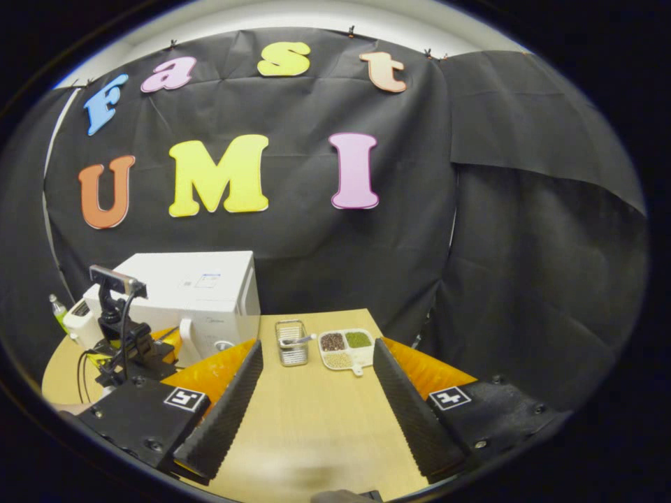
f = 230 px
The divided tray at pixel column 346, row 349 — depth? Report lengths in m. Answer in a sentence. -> From the viewpoint of this photo, the divided tray at pixel column 346, row 349 is 0.54 m away.
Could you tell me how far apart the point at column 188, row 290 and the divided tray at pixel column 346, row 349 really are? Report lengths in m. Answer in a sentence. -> The Euclidean distance from the point at column 188, row 290 to the divided tray at pixel column 346, row 349 measures 0.42 m.
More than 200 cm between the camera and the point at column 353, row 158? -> No.
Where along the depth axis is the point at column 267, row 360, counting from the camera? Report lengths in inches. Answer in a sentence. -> Looking through the camera, the point at column 267, row 360 is about 20 in away.
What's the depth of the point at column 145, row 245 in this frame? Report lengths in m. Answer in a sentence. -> From the viewpoint of this photo, the point at column 145, row 245 is 0.60 m away.
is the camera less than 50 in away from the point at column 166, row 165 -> Yes.
